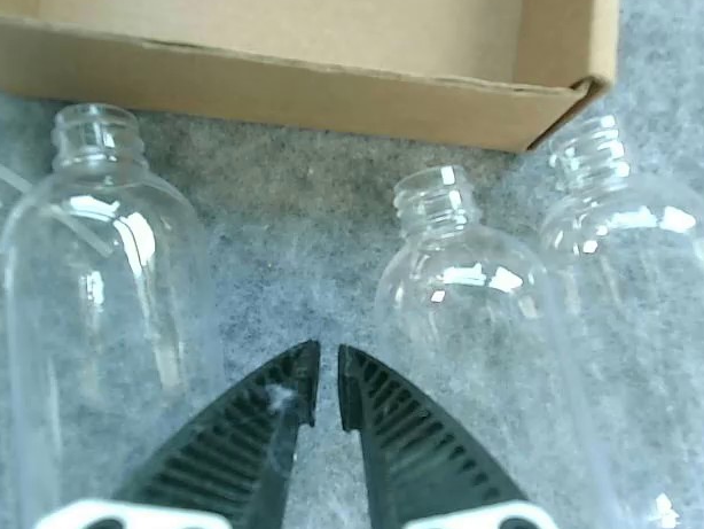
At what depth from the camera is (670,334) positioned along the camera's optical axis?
0.462 feet

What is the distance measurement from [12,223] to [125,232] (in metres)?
0.030

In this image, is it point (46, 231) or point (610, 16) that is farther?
point (46, 231)

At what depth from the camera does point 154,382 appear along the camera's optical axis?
135mm

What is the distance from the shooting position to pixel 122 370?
0.443 ft

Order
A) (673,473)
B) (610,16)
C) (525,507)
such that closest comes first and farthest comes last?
(525,507), (610,16), (673,473)

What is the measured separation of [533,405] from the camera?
5.40 inches

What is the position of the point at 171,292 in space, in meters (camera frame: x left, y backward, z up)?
(0.048, -0.138, -0.007)

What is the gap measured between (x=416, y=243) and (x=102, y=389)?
9.0cm

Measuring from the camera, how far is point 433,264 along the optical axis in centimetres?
14.2

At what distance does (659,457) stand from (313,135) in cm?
12.8

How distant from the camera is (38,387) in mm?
133

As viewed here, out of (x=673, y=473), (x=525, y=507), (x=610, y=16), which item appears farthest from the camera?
(x=673, y=473)

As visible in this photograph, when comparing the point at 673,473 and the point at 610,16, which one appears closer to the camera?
the point at 610,16

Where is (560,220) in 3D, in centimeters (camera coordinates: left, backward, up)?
(-5.9, -14.5, 1.2)

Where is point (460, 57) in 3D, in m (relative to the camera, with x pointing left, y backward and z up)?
(-0.032, -0.151, 0.061)

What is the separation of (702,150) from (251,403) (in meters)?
0.144

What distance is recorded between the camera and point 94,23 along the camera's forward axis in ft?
0.489

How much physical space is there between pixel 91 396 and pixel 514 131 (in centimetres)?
12.7

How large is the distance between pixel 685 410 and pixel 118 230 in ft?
0.523

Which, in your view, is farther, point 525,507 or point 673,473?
point 673,473

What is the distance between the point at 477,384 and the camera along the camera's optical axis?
0.138 meters

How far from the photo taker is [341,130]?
145 mm
